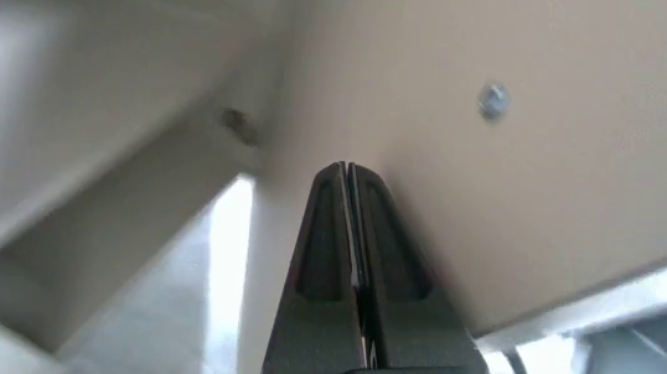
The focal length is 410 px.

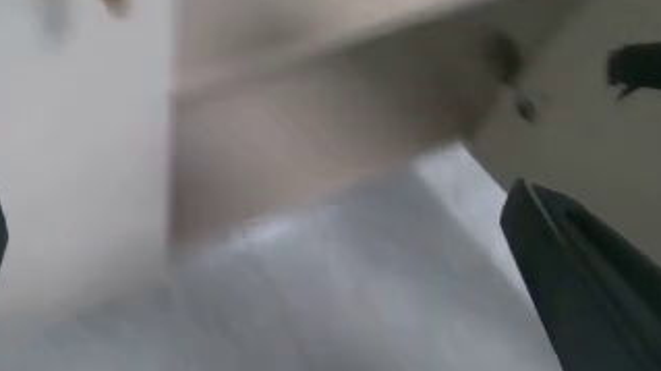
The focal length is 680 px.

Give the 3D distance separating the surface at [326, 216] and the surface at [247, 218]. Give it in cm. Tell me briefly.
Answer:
Approximately 17.3 centimeters.
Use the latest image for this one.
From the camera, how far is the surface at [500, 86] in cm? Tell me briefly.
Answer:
About 75.1 centimeters.
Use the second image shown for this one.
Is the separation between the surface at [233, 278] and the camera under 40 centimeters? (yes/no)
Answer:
No
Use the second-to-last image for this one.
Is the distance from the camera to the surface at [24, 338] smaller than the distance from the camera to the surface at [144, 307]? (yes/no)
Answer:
Yes
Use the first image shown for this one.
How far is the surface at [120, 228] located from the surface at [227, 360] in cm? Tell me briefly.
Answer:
Estimated: 25.9 centimeters.
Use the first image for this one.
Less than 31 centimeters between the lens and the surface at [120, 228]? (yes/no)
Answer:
No
